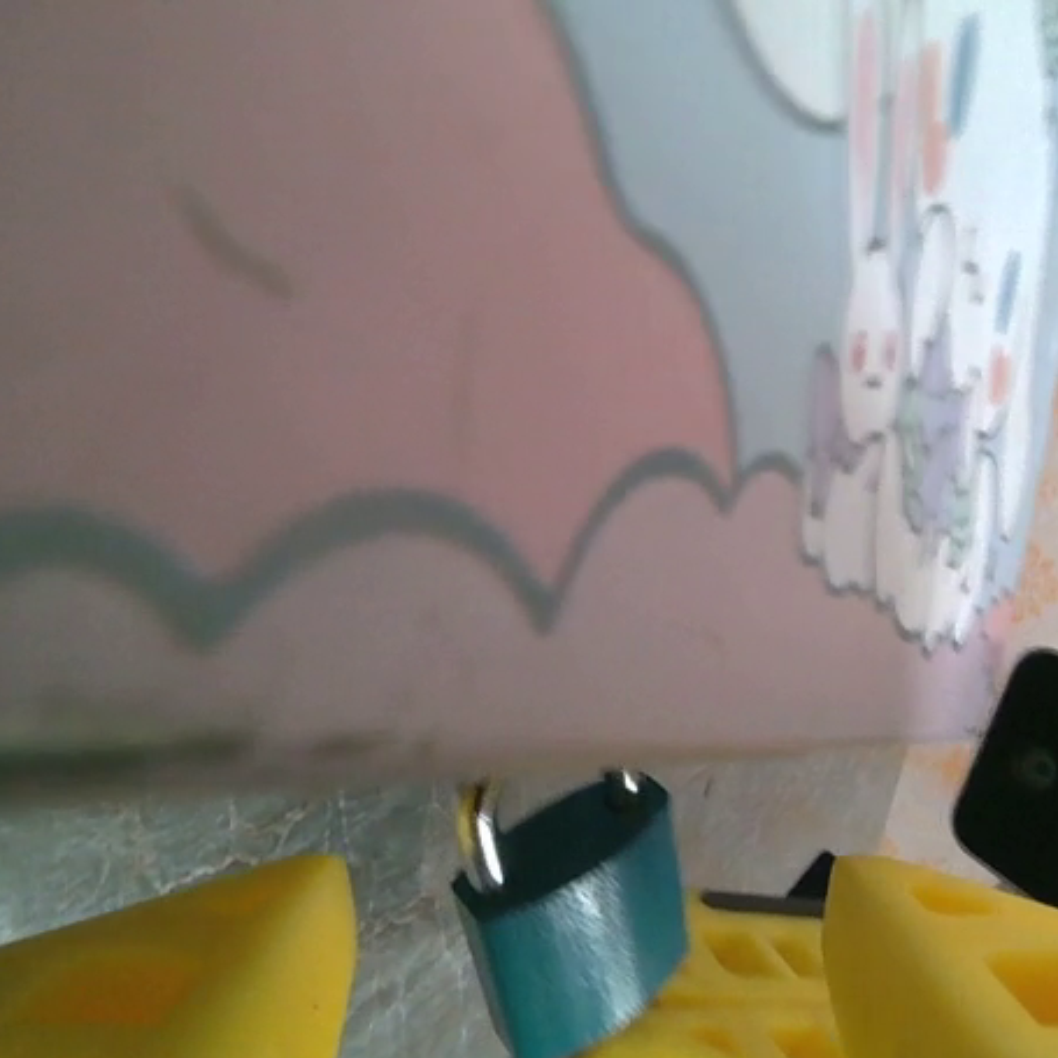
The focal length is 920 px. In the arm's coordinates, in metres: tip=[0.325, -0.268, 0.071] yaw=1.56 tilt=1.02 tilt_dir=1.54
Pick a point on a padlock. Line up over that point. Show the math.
Padlock: pixel (577, 921)
Spot straight below the gripper: (569, 889)
Error right in the picture ≈ -0.001 m
Error up in the picture ≈ -0.002 m
Picture right, in the arm's axes = (cos(yaw), sin(yaw)) = (cos(1.56), sin(1.56)) = (0.011, 1.000)
Picture up, in the arm's axes = (-sin(yaw), cos(yaw)) = (-1.000, 0.011)
Move = error right * picture right + error up * picture up = -0.001 * (0.011, 1.000) + (-0.002) * (-1.000, 0.011) = (0.002, -0.001) m
New position = tip + move = (0.325, -0.268) + (0.002, -0.001) = (0.327, -0.269) m
Distance to move = sqrt(0.002^2 + (-0.001)^2) = 0.002 m
Lined up before moving (within 0.02 m)? 0.002 < 0.02, so yes
